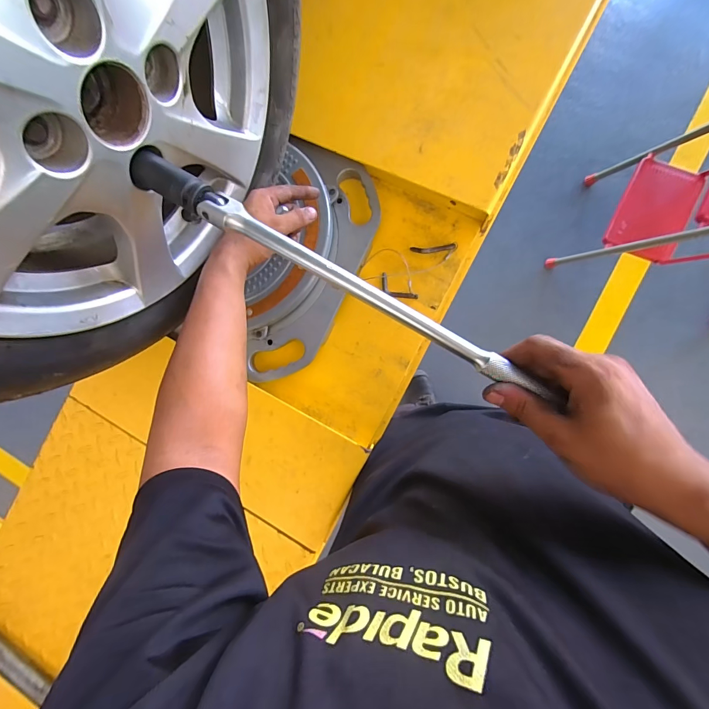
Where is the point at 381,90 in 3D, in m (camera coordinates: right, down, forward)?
(0.042, -0.405, 0.527)

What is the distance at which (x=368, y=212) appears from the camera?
553 millimetres

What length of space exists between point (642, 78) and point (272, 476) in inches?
72.51

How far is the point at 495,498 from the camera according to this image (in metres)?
0.28

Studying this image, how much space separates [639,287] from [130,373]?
1574mm

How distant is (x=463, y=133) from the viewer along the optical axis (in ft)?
1.67

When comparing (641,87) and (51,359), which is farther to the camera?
(641,87)

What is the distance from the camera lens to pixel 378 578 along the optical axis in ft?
0.66

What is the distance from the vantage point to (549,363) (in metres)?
0.24

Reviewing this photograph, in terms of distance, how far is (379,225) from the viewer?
566mm

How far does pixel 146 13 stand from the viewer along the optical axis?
0.772 feet

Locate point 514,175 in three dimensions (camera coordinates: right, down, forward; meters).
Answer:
(0.245, -0.275, 0.529)

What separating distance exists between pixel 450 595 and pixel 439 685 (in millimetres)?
41

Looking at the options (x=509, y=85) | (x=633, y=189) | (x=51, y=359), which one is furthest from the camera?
(x=633, y=189)

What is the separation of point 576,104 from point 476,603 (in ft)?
5.45

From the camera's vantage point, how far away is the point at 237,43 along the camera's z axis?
341 millimetres

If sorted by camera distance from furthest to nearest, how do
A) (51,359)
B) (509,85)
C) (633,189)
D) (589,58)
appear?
(589,58), (633,189), (509,85), (51,359)

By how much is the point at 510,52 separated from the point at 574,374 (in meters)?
0.53

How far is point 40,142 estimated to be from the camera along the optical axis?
0.23 m

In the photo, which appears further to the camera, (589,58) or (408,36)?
(589,58)

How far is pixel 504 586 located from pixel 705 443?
4.967 ft

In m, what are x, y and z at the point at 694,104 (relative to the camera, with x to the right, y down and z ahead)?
(1.214, -0.892, 1.227)

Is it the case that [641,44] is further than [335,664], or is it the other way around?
[641,44]
